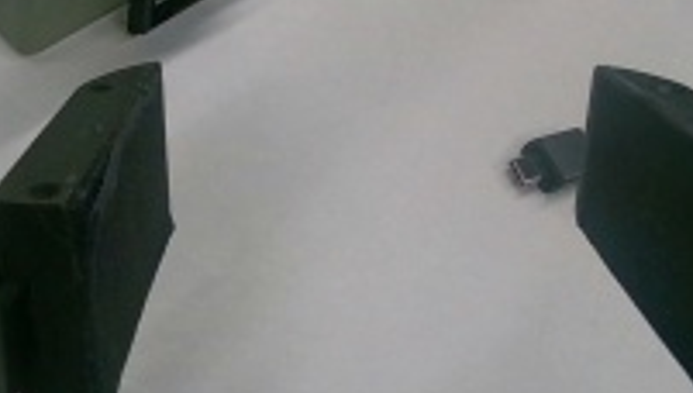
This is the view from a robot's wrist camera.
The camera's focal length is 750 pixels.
Input: Has the spot at pixel (274,77) got more than 8.4 centimeters of space between it and the camera?
Output: yes
Input: In terms of distance to the camera, which is greater: the spot at pixel (74,49) or the spot at pixel (91,387)? Reply in plain English.
Output: Probably the spot at pixel (74,49).
Input: Which is at a greater distance from the camera, the spot at pixel (601,311) or the spot at pixel (205,191)? Reply in plain English.
Output: It's the spot at pixel (601,311).
Input: Depth reading at the spot at pixel (67,15)? A rough figure will do. Reply in plain English.
Output: It's 16 centimeters away.
